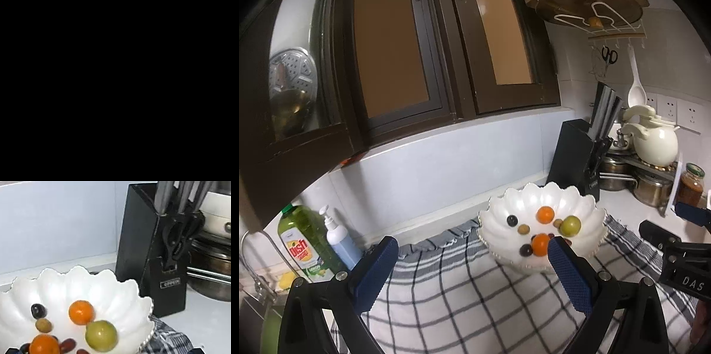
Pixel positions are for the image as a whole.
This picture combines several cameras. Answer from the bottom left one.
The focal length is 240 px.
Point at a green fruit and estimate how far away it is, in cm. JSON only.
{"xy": [100, 336], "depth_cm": 34.2}
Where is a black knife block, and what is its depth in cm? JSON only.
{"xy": [148, 250], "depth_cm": 37.2}
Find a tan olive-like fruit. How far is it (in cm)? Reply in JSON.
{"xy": [44, 325], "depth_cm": 39.4}
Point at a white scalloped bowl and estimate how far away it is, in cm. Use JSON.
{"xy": [109, 288], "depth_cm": 44.7}
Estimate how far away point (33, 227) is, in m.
0.468
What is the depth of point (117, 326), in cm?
39.8
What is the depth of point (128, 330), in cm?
37.6
